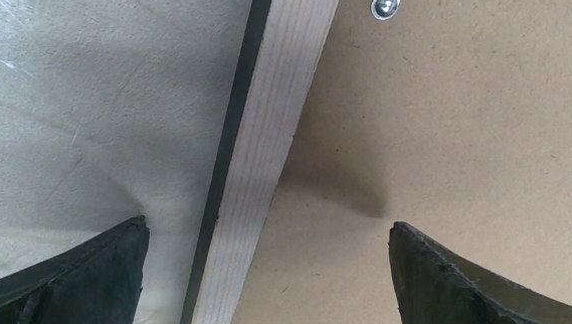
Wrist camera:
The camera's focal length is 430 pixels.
* **camera range to point column 468, row 174:** 170 millimeters.
* **distance from camera to point column 149, row 159:** 135 millimeters.
* **point column 312, row 240 z distance from camera:** 175 millimeters.
* **point column 515, row 38 observed depth:** 137 millimeters.
* **point column 527, row 155 distance to camera:** 170 millimeters.
* **greater camera distance (point column 117, row 150, point column 377, row 252):** Point column 377, row 252.
* **Euclidean distance point column 312, row 240 to point column 149, row 159:** 74 millimeters.
